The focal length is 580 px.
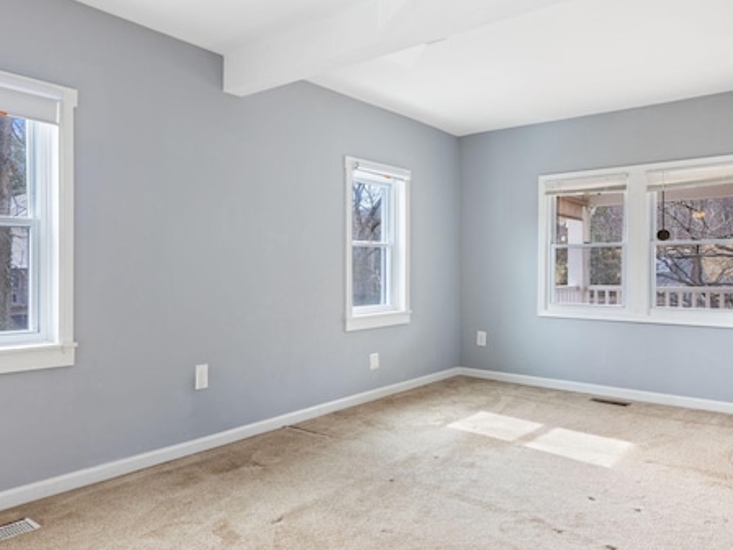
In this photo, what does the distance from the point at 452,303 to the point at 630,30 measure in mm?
3087

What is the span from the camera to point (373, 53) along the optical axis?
9.95ft

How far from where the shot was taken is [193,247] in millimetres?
3390

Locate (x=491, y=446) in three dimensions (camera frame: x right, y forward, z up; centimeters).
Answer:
(77, 375, -107)

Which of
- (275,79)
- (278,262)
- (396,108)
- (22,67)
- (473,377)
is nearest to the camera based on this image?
(22,67)

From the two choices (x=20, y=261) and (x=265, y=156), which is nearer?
(x=20, y=261)

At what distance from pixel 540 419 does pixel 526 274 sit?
1678 mm

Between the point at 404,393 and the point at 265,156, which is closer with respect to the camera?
the point at 265,156

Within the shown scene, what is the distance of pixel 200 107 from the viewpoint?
3.41m

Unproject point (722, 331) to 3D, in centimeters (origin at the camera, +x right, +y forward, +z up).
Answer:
(270, 475, -43)

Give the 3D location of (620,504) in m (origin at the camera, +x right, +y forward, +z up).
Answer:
(1.19, 2.90, -1.09)

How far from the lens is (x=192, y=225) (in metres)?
3.38

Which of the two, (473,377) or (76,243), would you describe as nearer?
(76,243)

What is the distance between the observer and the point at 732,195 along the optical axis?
481 centimetres

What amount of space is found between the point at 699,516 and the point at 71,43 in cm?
372

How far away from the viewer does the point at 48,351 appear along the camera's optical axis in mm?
2692

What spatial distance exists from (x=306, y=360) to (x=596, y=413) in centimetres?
225

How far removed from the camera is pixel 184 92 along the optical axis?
10.9ft

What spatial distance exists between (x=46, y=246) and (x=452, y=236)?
4.01 metres

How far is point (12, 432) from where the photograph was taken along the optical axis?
8.45 ft

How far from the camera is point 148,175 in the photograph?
3.12 metres

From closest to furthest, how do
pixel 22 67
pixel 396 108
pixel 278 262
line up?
pixel 22 67
pixel 278 262
pixel 396 108

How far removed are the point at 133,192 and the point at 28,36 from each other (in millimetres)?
873
